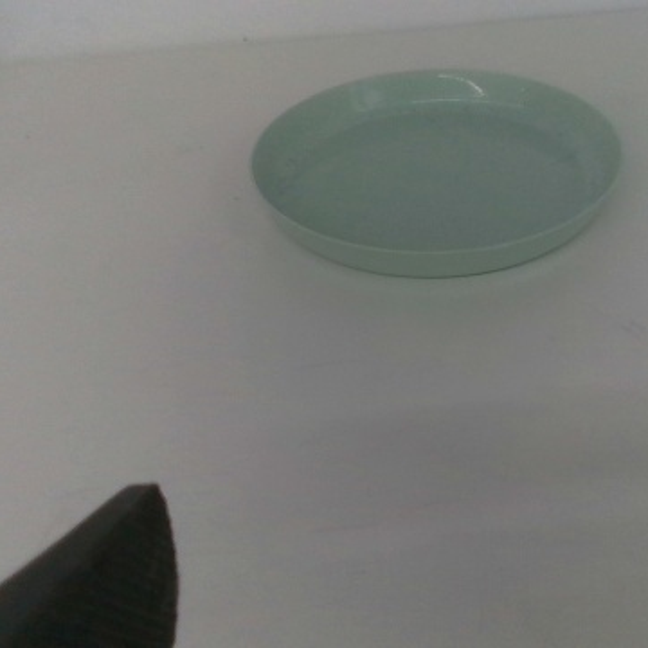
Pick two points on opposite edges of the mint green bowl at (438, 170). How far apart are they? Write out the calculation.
Physical span: about 18.4 cm
Opposite edges: (255, 184), (620, 162)
Span in pixels = sqrt((620 - 255)^2 + (184 - 162)^2) = 366 px
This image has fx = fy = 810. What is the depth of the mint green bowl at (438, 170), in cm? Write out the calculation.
Depth = focal length * physical span / span in pixels = 810 * 18.4 / 366 = 40.7 cm
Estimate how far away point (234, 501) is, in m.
0.274
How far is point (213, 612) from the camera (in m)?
0.242
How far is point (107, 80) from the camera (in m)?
0.553
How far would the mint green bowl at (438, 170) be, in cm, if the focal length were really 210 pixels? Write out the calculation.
Depth = focal length * physical span / span in pixels = 210 * 18.4 / 366 = 10.6 cm
